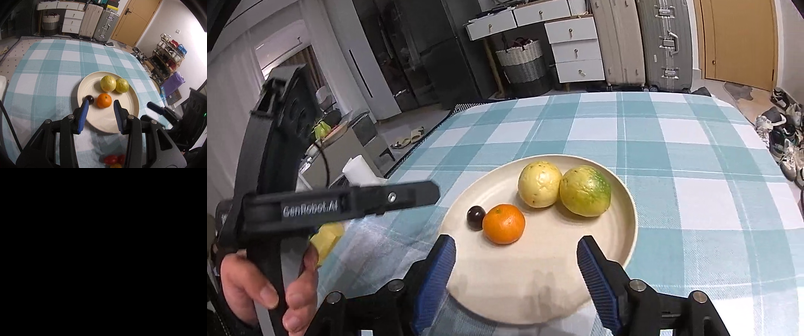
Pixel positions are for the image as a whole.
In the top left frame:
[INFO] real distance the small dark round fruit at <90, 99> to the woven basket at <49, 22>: 2022 mm
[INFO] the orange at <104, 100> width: 50 mm
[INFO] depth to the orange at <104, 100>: 241 mm
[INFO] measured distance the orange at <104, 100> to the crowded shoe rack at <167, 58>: 2217 mm
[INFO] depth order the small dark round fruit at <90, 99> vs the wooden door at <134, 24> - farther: the wooden door
